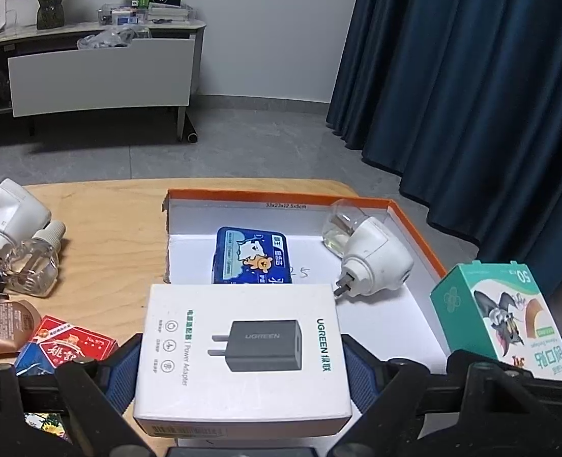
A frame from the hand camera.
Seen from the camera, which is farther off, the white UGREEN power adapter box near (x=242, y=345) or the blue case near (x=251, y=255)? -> The blue case
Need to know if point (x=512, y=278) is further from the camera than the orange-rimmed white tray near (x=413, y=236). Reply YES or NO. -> NO
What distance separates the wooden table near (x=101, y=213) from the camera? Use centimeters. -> 35.8 centimeters
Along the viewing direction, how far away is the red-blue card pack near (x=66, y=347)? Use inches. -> 8.2 inches
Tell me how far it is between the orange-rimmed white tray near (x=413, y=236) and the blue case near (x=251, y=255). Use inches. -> 6.4 inches
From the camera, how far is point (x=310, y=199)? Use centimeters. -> 36.6 centimeters
